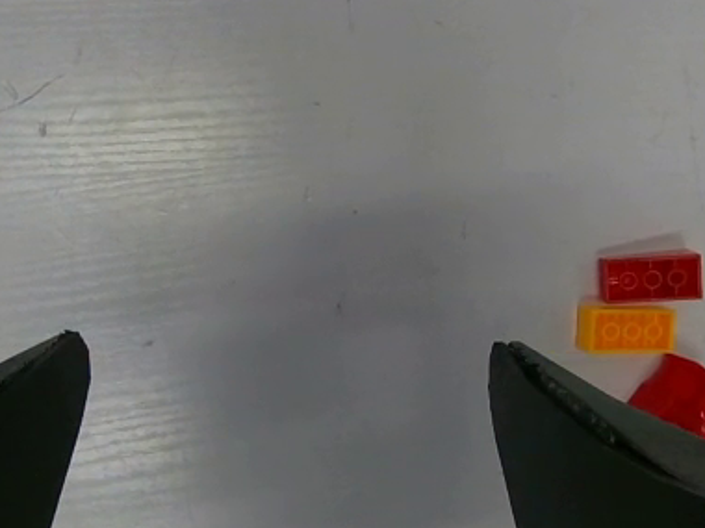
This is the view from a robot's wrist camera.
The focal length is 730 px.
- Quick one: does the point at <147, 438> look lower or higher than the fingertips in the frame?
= lower
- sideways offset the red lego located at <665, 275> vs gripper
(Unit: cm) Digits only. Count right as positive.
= 12.9
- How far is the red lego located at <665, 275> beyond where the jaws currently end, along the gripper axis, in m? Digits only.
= 0.080
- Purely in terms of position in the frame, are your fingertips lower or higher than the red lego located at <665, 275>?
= lower
